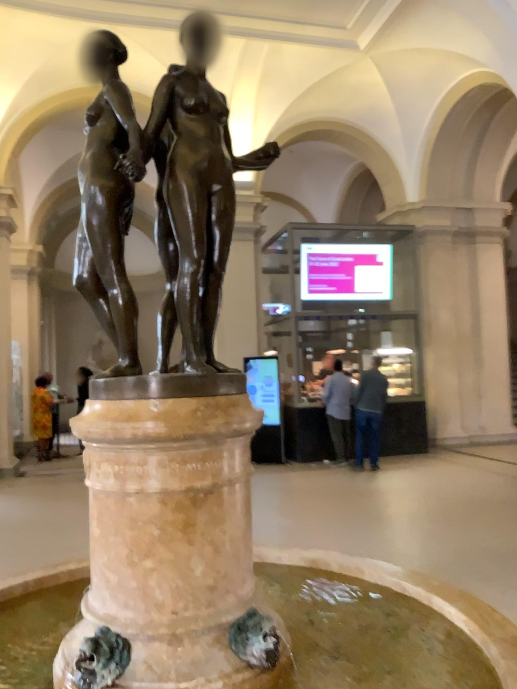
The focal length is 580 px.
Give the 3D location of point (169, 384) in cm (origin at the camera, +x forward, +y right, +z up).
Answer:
(145, -23, -11)

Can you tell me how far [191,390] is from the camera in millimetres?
1464

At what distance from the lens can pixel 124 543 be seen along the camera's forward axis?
1.43 m

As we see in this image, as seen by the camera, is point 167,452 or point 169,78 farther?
point 169,78

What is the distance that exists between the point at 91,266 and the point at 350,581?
4.99 feet

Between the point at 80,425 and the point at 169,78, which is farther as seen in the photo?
the point at 169,78

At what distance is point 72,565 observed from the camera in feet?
7.52

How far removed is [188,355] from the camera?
1.56 metres

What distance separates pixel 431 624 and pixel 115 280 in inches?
56.9

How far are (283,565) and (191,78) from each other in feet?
6.09

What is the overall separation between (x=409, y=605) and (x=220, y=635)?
2.76 feet

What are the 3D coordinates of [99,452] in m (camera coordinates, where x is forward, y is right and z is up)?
(1.47, -0.40, -0.28)

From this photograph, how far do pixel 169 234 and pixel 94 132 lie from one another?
0.35 meters

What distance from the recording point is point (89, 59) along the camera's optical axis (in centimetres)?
163

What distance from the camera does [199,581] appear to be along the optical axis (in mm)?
1429

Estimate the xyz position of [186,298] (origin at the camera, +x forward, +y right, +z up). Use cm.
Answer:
(158, -20, 12)

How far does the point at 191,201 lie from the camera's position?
1.50 meters

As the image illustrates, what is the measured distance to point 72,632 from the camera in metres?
1.44

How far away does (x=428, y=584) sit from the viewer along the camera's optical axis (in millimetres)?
2023

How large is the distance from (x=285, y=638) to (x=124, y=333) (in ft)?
3.03
